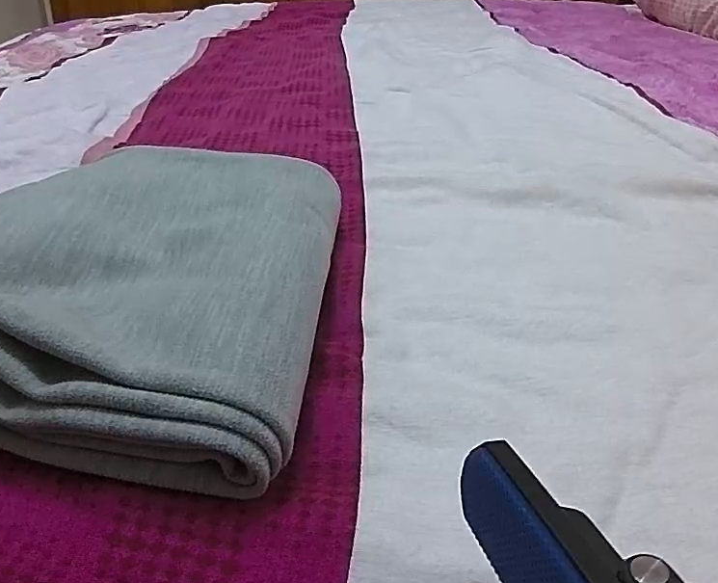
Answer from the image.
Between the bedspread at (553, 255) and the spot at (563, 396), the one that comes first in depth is the spot at (563, 396).
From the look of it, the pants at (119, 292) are 7.4in from the camera.
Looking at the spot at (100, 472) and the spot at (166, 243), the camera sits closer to the spot at (100, 472).
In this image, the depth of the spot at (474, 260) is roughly 10.1in.
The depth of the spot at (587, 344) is 8.2in.
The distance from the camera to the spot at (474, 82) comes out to 20.3in.
